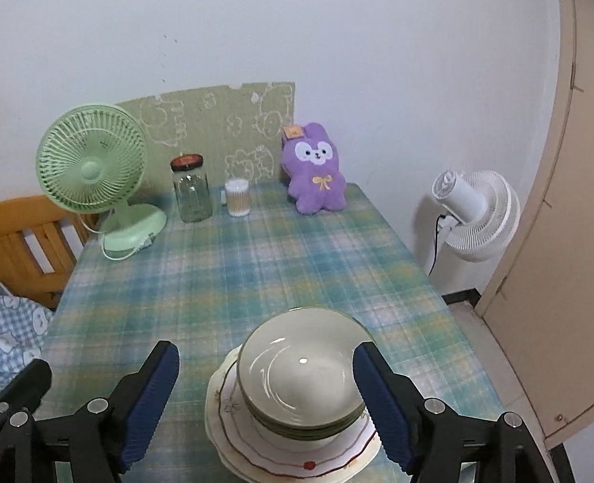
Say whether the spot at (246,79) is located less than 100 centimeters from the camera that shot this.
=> Yes
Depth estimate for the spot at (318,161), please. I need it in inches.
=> I'd estimate 25.7 inches.
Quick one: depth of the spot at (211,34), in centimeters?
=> I'd say 51.8 centimeters.
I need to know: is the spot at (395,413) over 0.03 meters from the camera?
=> Yes
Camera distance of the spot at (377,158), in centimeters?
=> 80.8 centimeters from the camera.
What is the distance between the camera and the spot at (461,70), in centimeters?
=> The depth is 67.7 centimeters.
